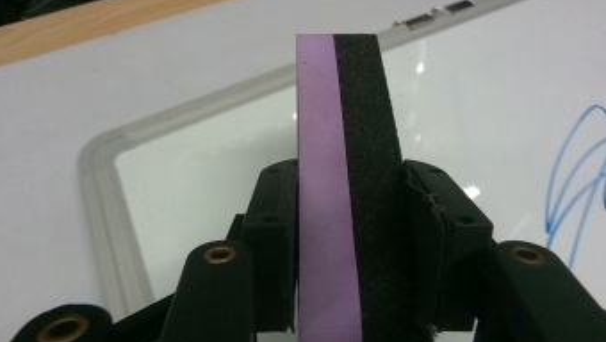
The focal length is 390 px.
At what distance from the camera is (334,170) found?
3.73 inches

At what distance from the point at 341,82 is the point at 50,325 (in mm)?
90

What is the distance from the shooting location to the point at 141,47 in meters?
0.273

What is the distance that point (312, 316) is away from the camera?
7.7cm

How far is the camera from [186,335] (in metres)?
0.053

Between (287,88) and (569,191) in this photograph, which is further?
(287,88)

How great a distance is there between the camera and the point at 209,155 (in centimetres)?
19.7

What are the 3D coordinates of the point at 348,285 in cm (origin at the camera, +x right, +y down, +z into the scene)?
(1.0, 2.4, 8.0)

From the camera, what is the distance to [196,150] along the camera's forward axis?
199 millimetres

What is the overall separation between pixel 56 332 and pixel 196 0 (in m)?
0.319

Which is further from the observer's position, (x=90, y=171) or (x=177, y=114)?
(x=177, y=114)

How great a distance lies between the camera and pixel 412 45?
0.239 metres

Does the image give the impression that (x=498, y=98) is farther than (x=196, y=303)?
Yes

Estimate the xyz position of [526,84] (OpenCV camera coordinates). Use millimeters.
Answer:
(127, -49, 215)

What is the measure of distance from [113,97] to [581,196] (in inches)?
10.30

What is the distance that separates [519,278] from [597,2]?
0.288 m

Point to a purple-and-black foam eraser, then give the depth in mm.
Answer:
[346,187], 92 mm

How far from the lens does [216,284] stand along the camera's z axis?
2.48 inches
